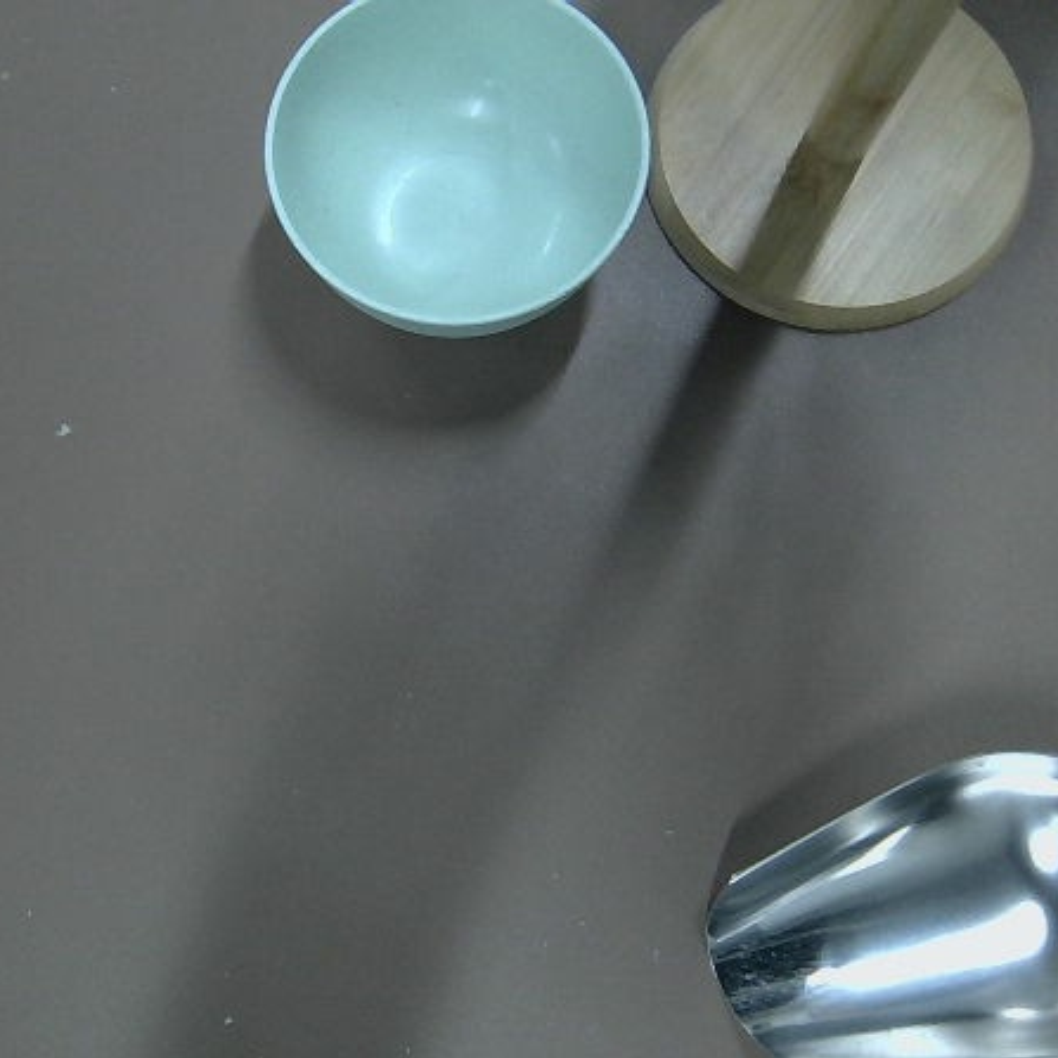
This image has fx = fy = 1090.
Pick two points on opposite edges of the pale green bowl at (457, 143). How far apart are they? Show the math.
Real span: about 13.3 cm
Opposite edges: (266, 168), (647, 168)
Span in pixels = 647 - 266 = 381 px
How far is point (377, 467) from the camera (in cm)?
42.2
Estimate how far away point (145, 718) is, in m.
0.408
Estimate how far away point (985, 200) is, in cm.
42.1
